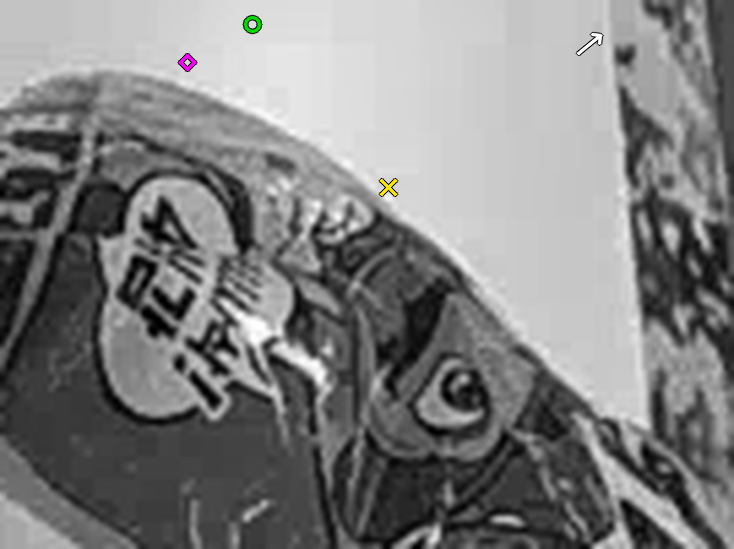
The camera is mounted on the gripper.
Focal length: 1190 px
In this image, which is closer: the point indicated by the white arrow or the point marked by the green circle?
The point marked by the green circle.
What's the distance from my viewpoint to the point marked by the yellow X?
It's roughly 46.2 centimetres from the lens.
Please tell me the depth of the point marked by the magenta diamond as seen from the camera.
The camera is 41.0 centimetres from the point marked by the magenta diamond.
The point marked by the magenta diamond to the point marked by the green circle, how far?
About 3.9 centimetres apart.
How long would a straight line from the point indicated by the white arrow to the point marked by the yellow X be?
Roughly 20.0 centimetres in a straight line.
